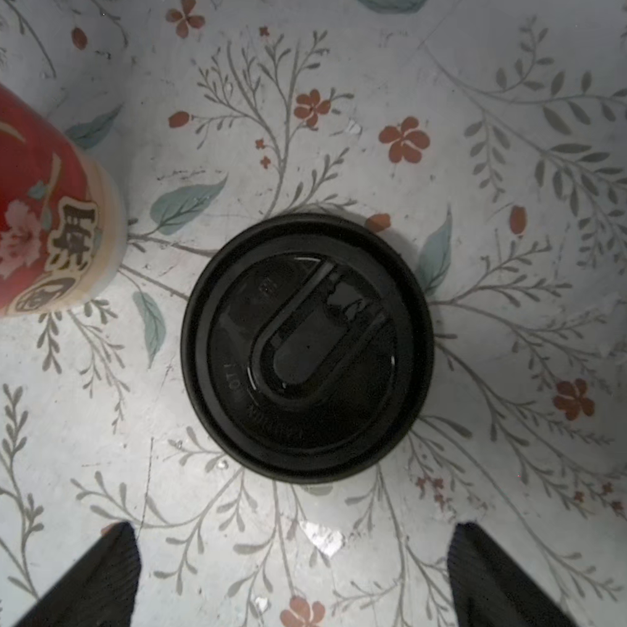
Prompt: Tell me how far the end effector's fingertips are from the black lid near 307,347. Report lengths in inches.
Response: Close to 2 in.

